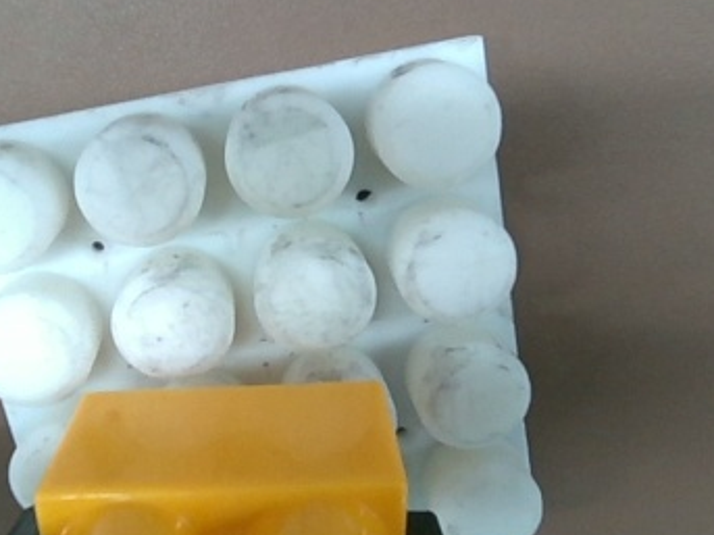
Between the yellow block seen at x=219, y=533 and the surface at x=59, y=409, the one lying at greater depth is the surface at x=59, y=409.
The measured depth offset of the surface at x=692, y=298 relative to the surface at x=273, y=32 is 37 mm.
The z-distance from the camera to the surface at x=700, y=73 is 201 mm.
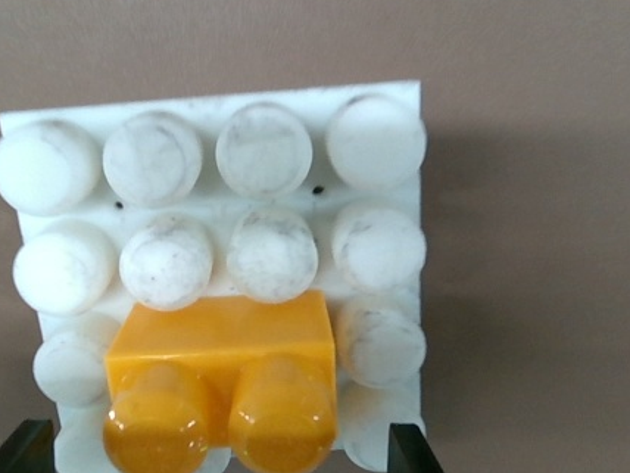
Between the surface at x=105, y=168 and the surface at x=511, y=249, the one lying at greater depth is the surface at x=511, y=249.
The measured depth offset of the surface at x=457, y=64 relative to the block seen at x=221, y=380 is 25 mm.
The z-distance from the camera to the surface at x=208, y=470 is 190 mm.
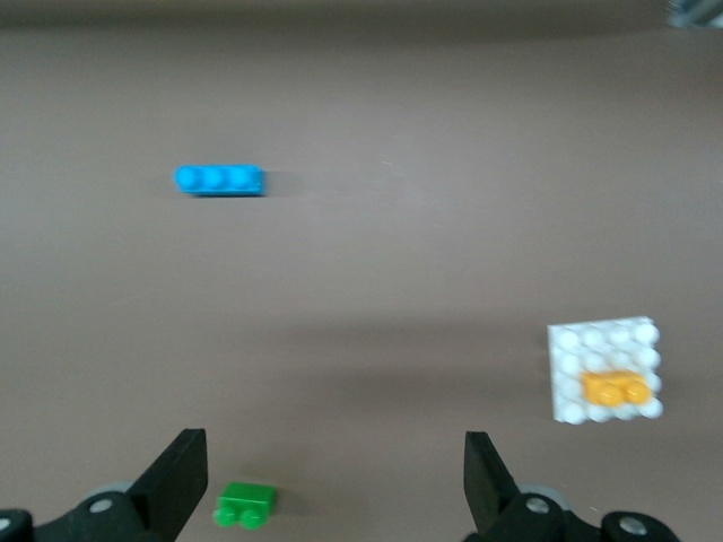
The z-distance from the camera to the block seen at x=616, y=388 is 519 mm.
